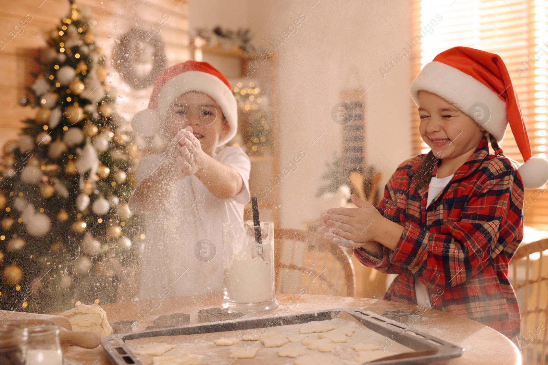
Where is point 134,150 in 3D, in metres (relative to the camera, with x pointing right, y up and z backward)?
(-0.31, 0.07, -1.00)

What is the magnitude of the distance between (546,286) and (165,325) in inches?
58.9

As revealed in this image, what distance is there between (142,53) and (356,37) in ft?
1.75

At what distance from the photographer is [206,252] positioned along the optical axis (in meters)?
1.04

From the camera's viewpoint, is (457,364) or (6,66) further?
(6,66)

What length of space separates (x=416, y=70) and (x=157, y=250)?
794 millimetres

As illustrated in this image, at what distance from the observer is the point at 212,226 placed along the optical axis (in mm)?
1050

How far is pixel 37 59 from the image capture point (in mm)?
1016

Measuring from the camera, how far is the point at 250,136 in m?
1.08

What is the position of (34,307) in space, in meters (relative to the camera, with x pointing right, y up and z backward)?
(-0.53, -0.28, -1.00)

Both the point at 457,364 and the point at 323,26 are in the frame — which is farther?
the point at 323,26

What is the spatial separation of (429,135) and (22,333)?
908 mm

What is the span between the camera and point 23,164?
39.4 inches

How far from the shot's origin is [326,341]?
68 cm

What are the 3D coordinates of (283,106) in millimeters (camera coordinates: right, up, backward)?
(24, 185, -1101)

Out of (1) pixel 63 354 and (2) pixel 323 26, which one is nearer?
(1) pixel 63 354

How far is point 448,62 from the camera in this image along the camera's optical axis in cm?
107

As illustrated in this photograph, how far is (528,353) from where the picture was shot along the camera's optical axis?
1491 millimetres

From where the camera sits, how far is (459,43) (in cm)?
129

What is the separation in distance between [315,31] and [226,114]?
12.4 inches

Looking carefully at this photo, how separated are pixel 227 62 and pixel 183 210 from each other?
0.36 meters
